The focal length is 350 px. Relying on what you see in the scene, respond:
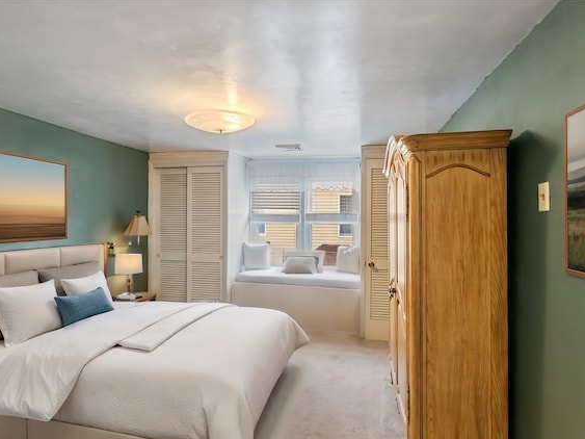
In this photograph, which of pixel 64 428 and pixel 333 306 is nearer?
pixel 64 428

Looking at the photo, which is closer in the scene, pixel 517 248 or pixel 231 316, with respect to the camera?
pixel 517 248

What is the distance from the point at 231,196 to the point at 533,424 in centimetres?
395

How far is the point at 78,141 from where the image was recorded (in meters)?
3.65

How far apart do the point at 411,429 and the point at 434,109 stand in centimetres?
226

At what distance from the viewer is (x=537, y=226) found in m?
1.52

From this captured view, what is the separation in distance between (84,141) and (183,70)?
7.52ft

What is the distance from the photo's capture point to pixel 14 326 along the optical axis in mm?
2427

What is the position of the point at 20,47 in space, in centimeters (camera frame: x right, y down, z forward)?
(-141, -89, 182)

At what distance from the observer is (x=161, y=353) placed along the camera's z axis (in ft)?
7.30

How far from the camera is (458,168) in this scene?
1.76 m

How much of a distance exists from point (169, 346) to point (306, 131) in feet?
7.66

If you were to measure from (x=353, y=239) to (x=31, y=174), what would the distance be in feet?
12.6

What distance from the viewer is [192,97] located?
8.30 ft

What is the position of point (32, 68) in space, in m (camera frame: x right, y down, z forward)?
(-1.54, -0.90, 2.08)

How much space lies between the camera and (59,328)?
8.82 feet

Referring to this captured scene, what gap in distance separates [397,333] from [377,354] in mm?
1376

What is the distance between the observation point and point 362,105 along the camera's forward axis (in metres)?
2.69

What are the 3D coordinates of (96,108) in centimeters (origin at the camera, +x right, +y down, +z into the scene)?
(-160, -90, 285)

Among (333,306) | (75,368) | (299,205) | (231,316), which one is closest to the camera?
(75,368)

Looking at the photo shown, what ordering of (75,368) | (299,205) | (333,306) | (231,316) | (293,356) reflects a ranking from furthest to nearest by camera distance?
(299,205) → (333,306) → (293,356) → (231,316) → (75,368)

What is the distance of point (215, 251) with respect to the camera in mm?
4766

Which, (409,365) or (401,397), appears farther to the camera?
(401,397)
